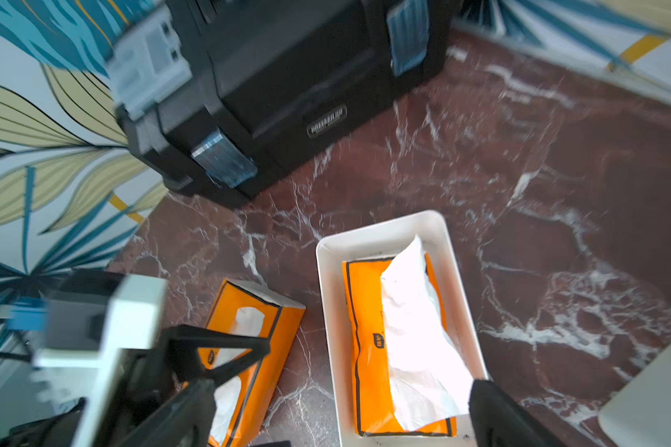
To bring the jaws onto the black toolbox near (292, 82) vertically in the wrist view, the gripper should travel 9.6 cm up.
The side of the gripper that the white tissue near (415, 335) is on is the right.
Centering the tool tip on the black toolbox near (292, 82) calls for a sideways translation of 5.3 cm to the left.
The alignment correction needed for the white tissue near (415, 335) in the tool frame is 6.6 cm to the right and 9.1 cm down.
